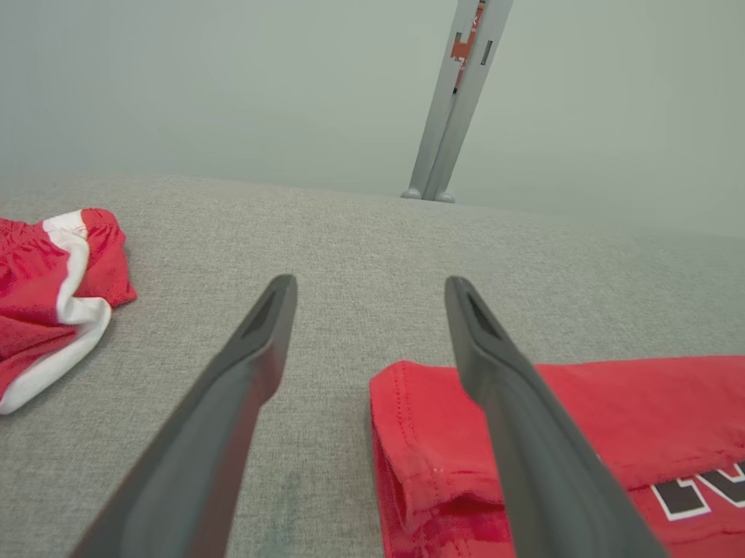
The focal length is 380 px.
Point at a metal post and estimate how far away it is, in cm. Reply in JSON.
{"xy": [455, 101], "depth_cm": 62.4}
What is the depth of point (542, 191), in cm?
74.4
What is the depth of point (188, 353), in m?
0.202
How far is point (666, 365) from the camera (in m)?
0.233
